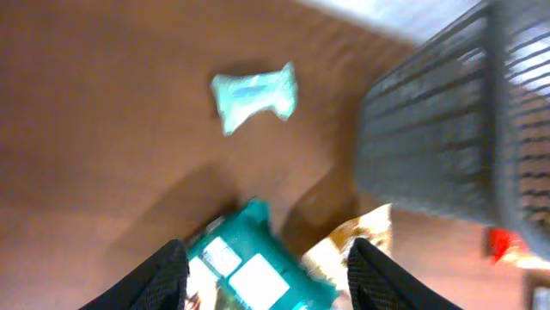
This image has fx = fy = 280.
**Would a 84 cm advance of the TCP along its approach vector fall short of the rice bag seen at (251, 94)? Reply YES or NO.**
NO

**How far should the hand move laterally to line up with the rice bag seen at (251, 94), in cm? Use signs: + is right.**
-3.7

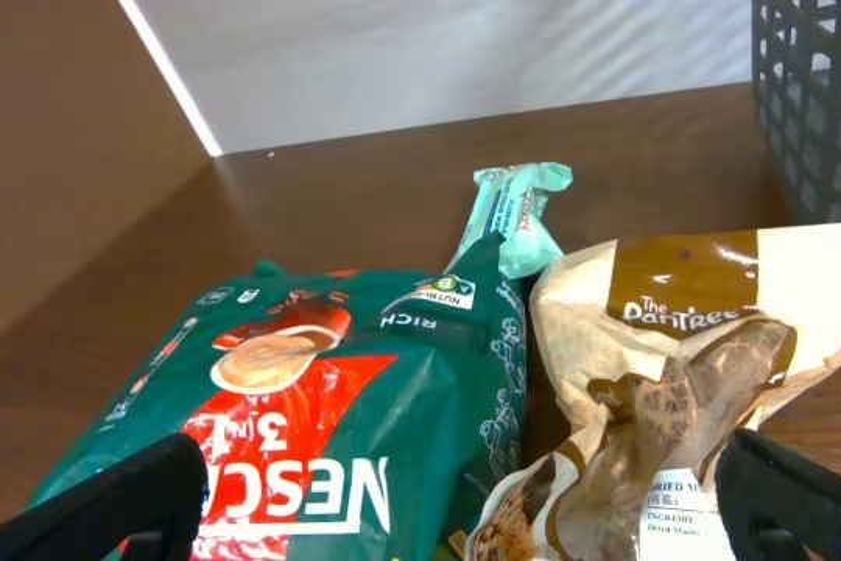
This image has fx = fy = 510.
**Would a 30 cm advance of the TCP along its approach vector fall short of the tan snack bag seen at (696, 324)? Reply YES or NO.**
NO

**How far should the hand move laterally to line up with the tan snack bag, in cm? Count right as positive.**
10.3

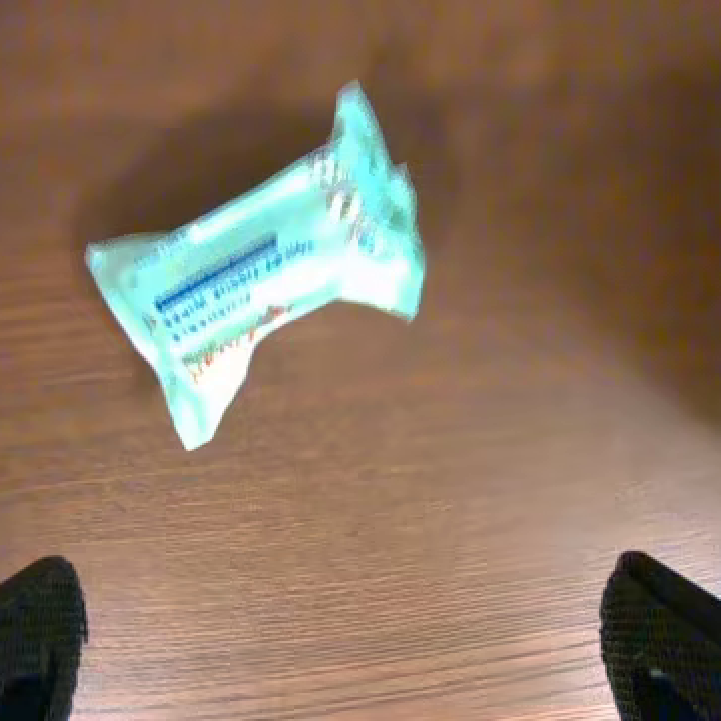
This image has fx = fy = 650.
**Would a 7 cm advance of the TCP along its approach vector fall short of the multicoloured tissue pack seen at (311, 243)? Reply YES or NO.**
YES

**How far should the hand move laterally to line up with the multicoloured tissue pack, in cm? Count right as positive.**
-1.7

